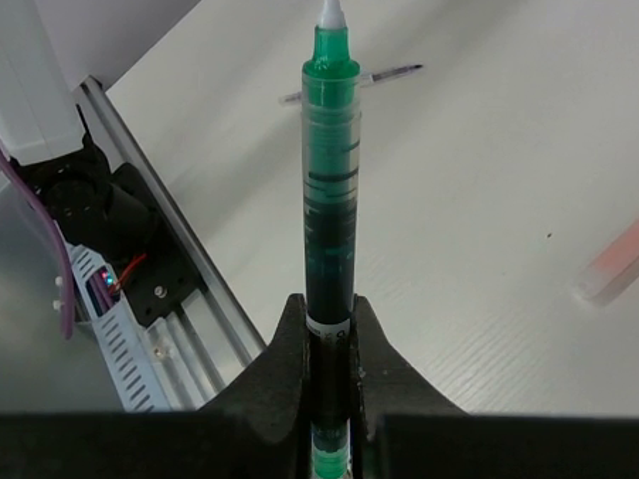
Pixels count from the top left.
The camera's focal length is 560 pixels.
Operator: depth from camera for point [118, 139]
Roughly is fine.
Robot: About 65 cm.
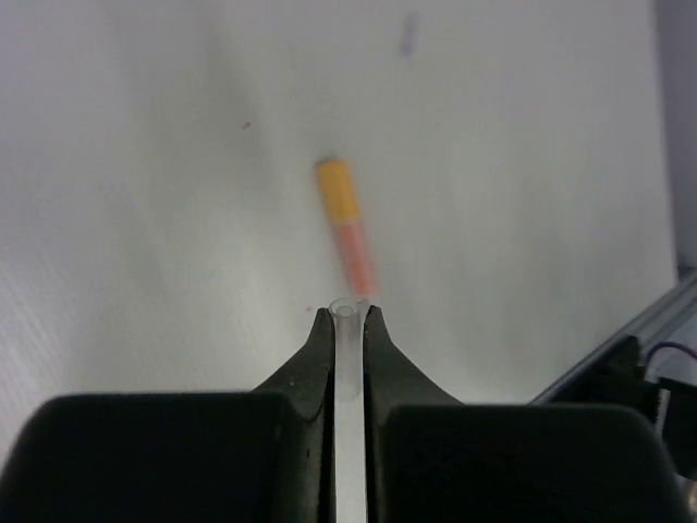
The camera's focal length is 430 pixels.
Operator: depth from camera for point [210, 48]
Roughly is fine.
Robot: About 27 cm.
